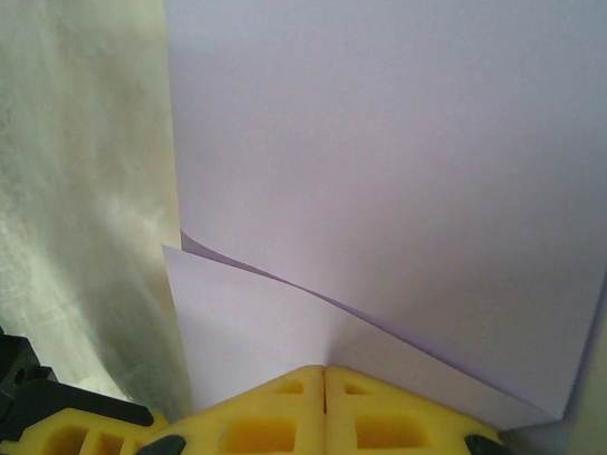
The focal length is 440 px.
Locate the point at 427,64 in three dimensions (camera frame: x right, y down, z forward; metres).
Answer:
(0.018, -0.024, 0.063)

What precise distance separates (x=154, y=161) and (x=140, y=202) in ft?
0.06

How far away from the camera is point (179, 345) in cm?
14.3

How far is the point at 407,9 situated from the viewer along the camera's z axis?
0.209 feet

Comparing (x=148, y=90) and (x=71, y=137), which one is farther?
(x=71, y=137)

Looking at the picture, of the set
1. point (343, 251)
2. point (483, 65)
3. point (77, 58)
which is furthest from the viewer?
point (77, 58)

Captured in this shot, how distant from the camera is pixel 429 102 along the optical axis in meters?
0.06

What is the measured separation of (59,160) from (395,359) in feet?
0.56

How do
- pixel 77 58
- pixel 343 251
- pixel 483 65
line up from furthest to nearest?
1. pixel 77 58
2. pixel 343 251
3. pixel 483 65

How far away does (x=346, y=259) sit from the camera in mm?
84

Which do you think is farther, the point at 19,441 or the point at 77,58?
the point at 77,58

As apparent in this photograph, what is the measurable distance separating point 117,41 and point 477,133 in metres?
0.11

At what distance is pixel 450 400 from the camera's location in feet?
0.24

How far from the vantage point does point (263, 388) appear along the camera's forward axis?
3.15 inches

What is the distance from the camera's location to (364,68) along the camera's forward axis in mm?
71

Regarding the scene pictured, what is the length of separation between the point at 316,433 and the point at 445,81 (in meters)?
0.06

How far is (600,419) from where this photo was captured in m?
0.06

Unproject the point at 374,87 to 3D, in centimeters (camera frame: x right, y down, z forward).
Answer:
(1.2, -2.3, 7.1)

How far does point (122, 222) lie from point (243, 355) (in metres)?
0.07

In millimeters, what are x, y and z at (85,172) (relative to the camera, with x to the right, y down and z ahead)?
(-83, -21, 170)

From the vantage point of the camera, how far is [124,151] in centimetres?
14.2

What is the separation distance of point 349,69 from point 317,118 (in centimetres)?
1.1

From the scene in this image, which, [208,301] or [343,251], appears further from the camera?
[208,301]
